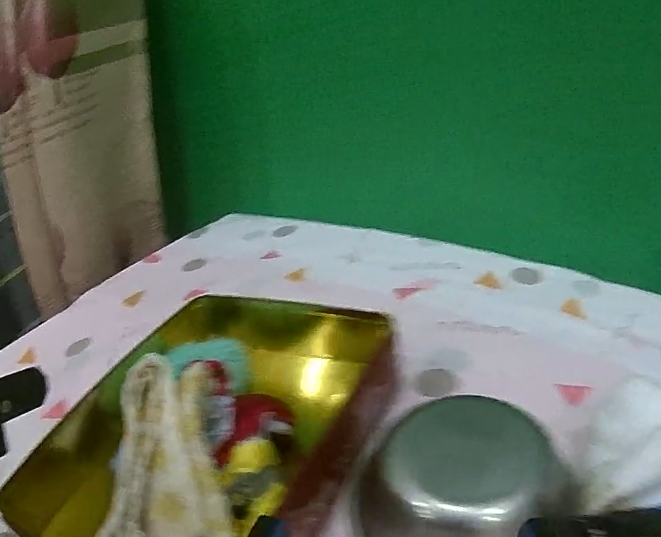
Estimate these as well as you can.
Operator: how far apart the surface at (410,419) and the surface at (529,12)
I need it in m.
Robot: 0.388 meters
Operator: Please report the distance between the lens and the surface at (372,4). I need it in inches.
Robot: 19.2 inches
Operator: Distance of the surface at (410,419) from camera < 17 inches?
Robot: yes
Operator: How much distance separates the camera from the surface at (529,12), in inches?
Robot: 15.4 inches
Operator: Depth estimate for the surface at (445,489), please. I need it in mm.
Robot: 198 millimeters
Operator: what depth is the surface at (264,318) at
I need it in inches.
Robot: 14.8 inches
